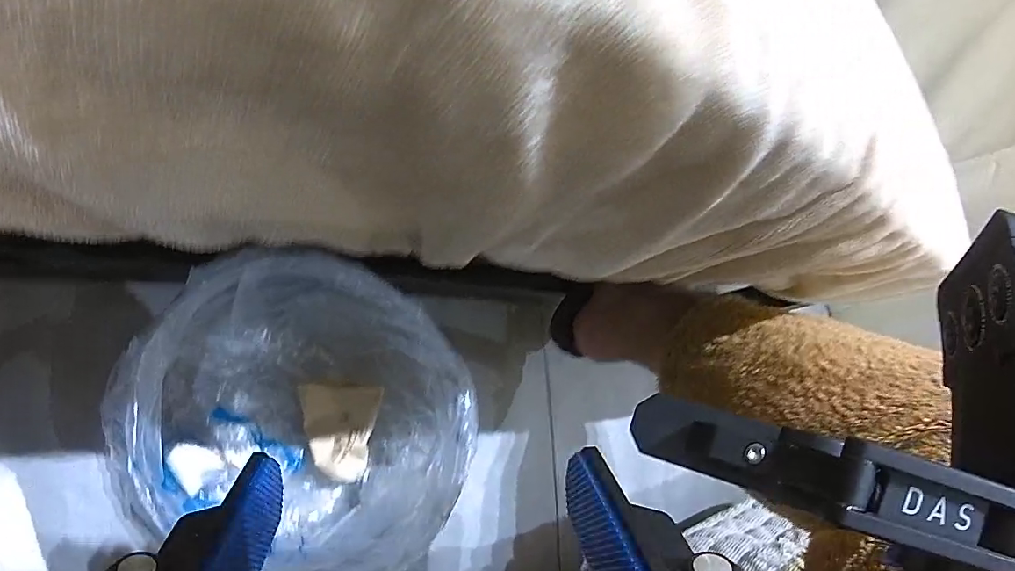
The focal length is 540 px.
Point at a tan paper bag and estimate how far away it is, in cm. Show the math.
Location: (338, 423)
Edge pixels: (336, 482), (340, 385)
Apparent span = √((340 − 336)² + (482 − 385)²) = 97 px
Actual span ≈ 8.7 cm
Distance from the camera = focal length × actual span / apparent span = 540 × 8.7 / 97 = 48.4 cm
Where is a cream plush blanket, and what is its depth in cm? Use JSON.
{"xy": [294, 6], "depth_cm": 8.3}
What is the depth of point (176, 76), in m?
0.09
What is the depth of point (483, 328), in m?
0.61
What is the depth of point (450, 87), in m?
0.11
